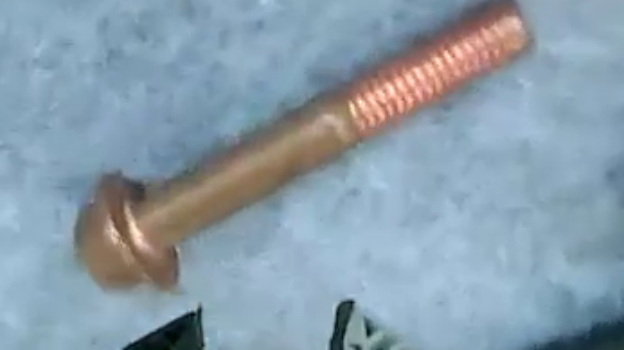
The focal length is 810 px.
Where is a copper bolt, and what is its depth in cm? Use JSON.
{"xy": [292, 144], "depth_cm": 12.0}
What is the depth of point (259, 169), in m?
0.12
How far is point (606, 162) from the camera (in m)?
0.12
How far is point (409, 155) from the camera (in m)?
0.12
